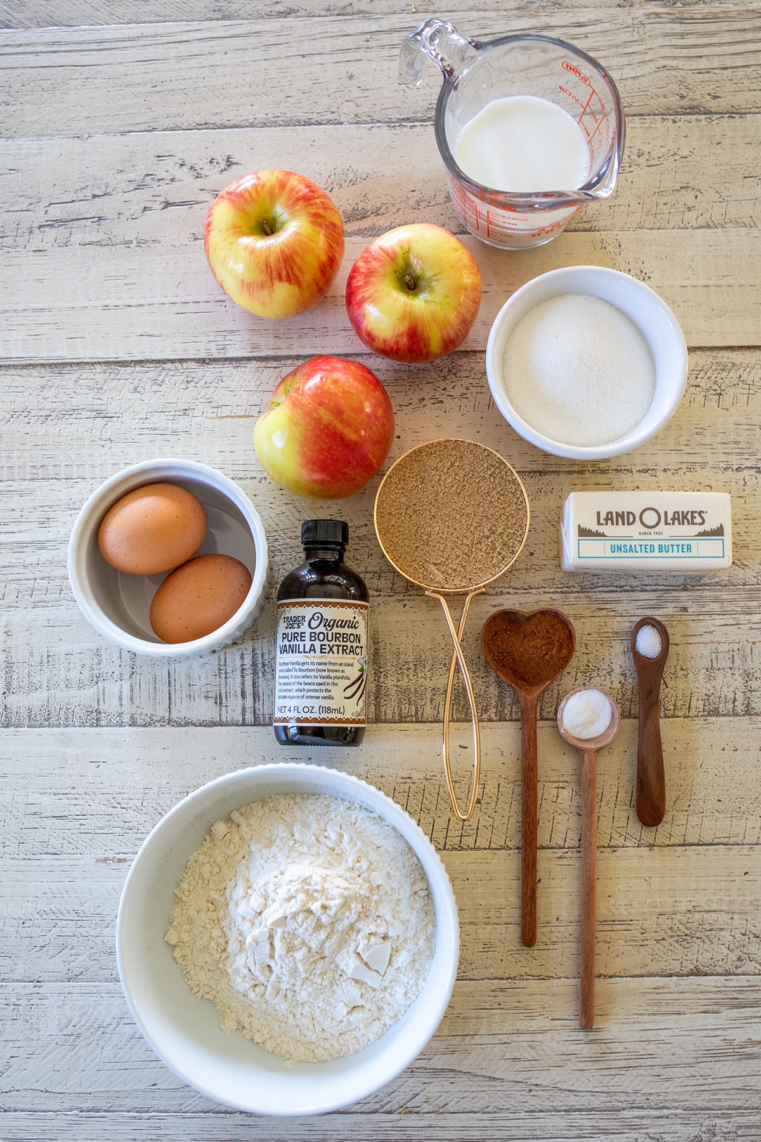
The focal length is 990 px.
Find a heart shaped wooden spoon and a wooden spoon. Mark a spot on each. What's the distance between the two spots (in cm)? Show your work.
Heart shaped wooden spoon: at (527, 675), depth ~ 51.6 cm
Wooden spoon: at (588, 846), depth ~ 50.6 cm
Difference across the image ~ 9.1 cm
Depth difference = 51.6 - 50.6 = 1.0 cm
Distance = sqrt(difference across the image**2 + depth difference**2) = sqrt(9.1**2 + 1.0**2) = 9.2 cm
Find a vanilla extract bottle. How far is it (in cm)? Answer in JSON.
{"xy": [321, 643], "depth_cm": 47.9}
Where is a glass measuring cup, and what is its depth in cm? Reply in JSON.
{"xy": [513, 79], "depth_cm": 51.5}
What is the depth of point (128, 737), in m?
0.531
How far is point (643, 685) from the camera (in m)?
0.518
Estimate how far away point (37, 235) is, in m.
0.555
